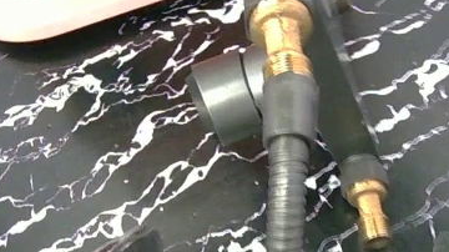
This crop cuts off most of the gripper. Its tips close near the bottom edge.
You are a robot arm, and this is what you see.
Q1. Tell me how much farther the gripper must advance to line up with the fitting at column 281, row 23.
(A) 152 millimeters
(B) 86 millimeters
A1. (B) 86 millimeters

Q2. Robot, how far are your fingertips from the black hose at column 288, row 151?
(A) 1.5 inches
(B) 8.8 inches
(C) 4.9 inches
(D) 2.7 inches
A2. (A) 1.5 inches

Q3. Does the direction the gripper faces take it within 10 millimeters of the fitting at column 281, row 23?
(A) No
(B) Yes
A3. (A) No

